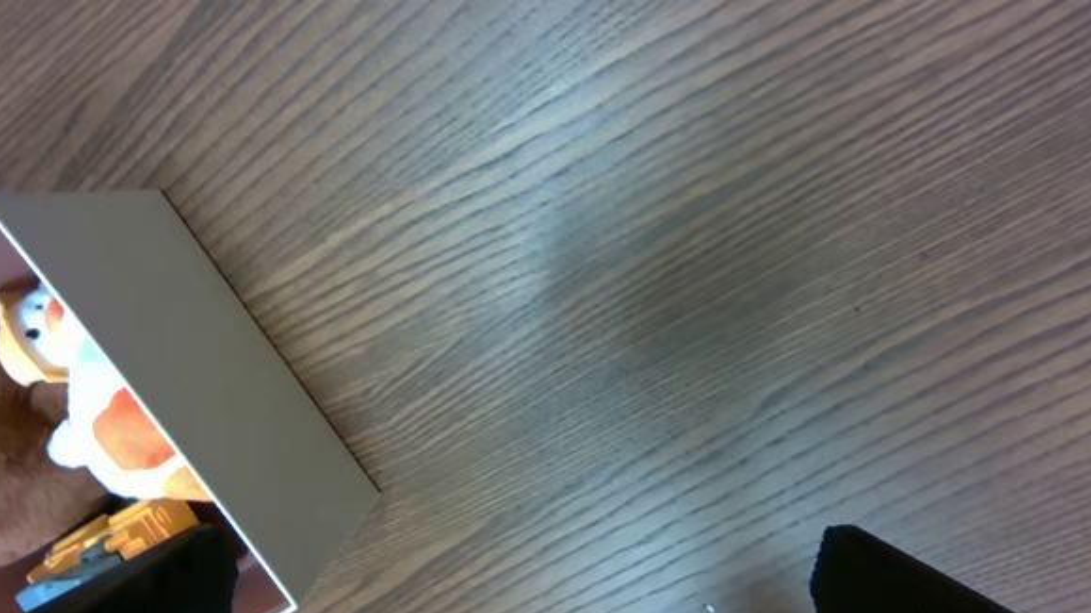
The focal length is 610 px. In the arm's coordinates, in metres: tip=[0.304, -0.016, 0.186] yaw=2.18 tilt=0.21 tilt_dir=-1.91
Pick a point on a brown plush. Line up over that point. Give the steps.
Brown plush: at (2, 500)
Going straight down, the gripper lands at: (571, 305)
Gap right in the image ≈ -0.259 m
Gap up in the image ≈ -0.088 m
Image right, in the arm's axes = (cos(yaw), sin(yaw)) = (cos(2.18), sin(2.18)) = (-0.572, 0.820)
Image up, in the arm's axes = (-sin(yaw), cos(yaw)) = (-0.820, -0.572)
Move = gap right × image right + gap up × image up = -0.259 × (-0.572, 0.820) + (-0.088) × (-0.820, -0.572) = (0.220, -0.162) m
New position = tip + move = (0.304, -0.016) + (0.220, -0.162) = (0.524, -0.178) m
Distance to move = √(0.220² + (-0.162)²) = 0.273 m
Lined up already (within 0.02 m)? 0.273 ≥ 0.02, so no
